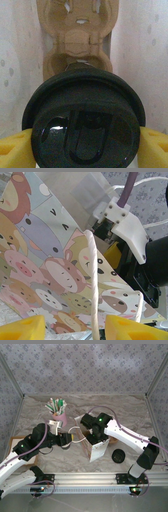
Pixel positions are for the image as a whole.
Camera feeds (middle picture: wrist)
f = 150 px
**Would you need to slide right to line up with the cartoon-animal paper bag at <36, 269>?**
no

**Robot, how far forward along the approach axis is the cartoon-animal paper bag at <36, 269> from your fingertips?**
10.3 cm

